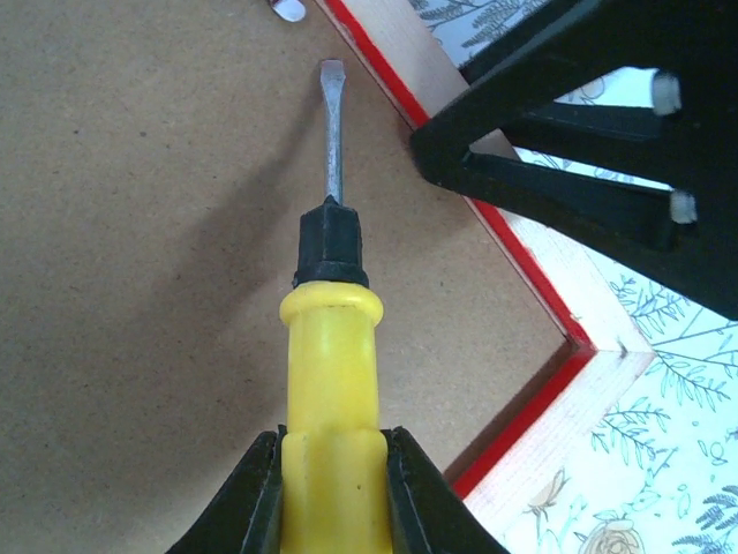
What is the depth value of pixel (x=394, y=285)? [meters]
The camera is 0.134 m from pixel (x=394, y=285).
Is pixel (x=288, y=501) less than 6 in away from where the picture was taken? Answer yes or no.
Yes.
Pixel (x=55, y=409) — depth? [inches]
That's 4.2 in.
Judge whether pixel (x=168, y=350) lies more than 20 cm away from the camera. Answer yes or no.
No.
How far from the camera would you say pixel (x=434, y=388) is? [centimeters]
Roughly 13.8 cm from the viewpoint.
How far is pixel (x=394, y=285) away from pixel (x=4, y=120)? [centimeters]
Around 10.0 cm.
